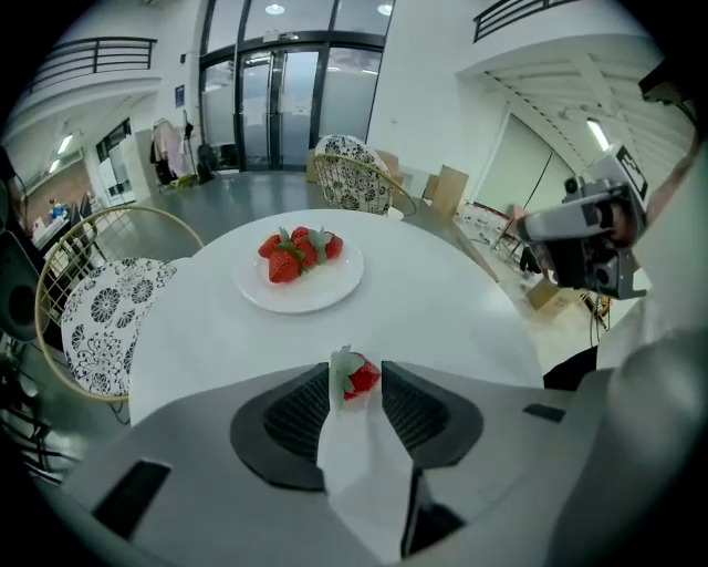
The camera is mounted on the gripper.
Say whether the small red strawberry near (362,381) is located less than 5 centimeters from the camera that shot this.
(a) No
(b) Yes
(a) No

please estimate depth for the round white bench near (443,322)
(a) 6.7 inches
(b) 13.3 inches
(a) 6.7 inches

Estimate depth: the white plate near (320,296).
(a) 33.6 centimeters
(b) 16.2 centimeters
(b) 16.2 centimeters

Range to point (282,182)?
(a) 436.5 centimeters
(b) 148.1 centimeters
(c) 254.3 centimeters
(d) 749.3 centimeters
(c) 254.3 centimeters

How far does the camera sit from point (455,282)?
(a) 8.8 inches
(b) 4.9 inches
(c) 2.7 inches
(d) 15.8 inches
(a) 8.8 inches

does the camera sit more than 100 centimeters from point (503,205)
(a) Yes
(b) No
(a) Yes

